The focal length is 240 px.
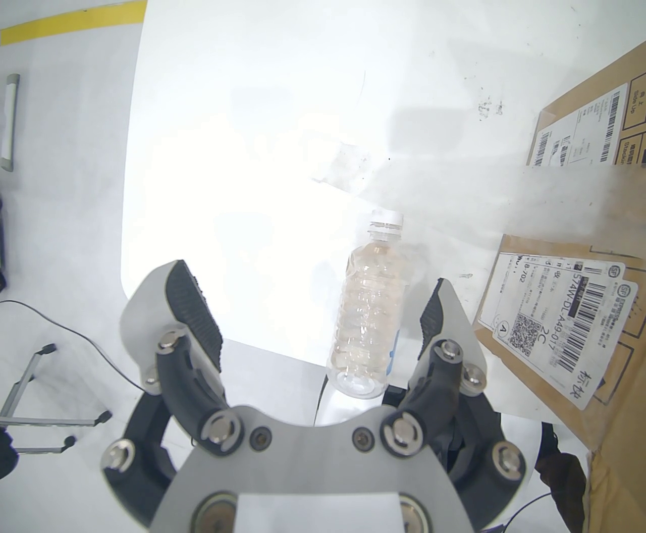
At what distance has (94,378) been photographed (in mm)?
1190

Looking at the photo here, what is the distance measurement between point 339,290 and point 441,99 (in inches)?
8.71

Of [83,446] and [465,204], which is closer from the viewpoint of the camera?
[465,204]

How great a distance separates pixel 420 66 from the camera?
22.5 centimetres

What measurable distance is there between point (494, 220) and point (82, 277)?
5.132ft

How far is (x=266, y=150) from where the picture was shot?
0.874ft

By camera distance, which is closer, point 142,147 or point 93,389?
point 142,147

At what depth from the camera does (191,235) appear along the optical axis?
0.301 m

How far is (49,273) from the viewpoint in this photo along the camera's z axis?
1139mm

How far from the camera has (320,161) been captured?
25.8 centimetres

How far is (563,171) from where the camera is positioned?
17.8 centimetres

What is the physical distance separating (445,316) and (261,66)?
0.304 meters

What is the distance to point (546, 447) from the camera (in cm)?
63.6

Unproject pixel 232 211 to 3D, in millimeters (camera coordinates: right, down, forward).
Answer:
(-97, -68, 286)

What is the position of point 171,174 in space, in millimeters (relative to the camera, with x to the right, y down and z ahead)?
(-177, -117, 291)

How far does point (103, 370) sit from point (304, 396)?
105.3 cm

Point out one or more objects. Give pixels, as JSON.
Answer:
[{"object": "clear bottle", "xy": [370, 322]}]

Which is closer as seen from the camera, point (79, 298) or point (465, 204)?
point (465, 204)
